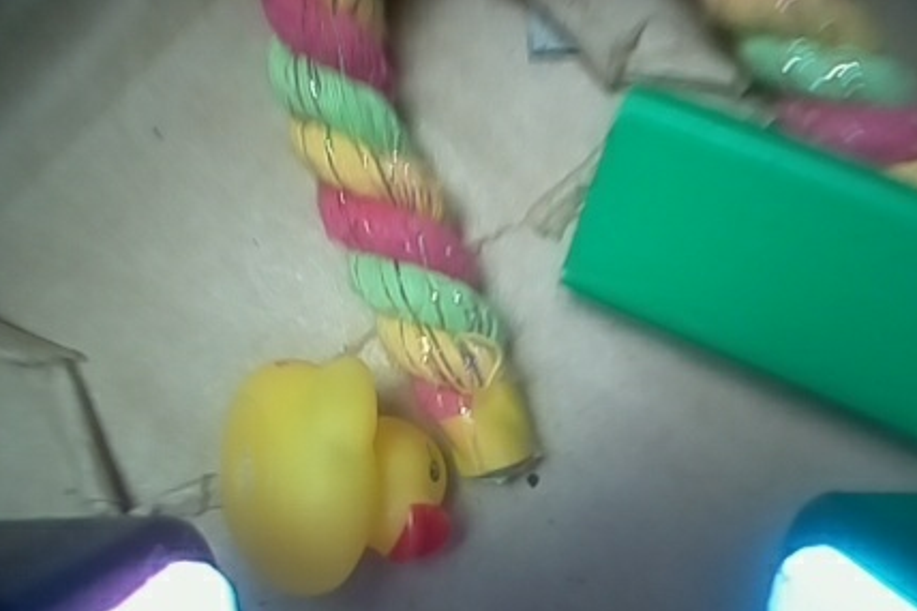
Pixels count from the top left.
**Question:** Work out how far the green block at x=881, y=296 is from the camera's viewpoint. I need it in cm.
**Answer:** 8.7 cm

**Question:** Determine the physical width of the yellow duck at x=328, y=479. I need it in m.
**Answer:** 0.029 m

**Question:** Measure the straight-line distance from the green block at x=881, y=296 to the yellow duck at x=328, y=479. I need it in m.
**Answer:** 0.074 m

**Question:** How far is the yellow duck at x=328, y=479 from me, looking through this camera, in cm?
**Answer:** 9.2 cm

